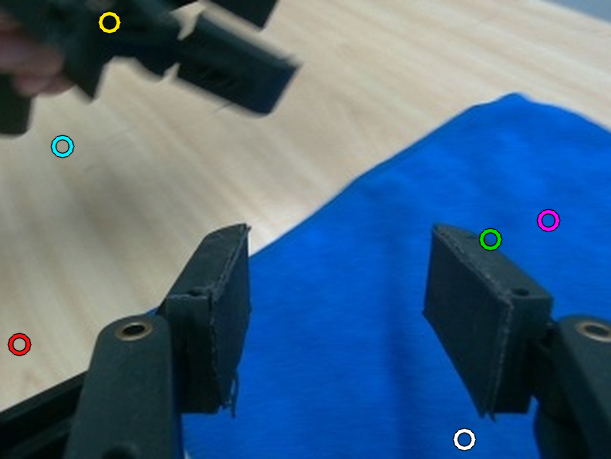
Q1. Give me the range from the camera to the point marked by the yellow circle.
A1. 12.9 centimetres

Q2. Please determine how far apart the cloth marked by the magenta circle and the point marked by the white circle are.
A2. 12.5 centimetres

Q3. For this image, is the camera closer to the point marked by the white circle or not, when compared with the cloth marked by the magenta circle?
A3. Yep

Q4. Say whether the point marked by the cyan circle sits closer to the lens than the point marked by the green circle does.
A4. Nope

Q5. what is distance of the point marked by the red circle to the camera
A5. 19.3 centimetres

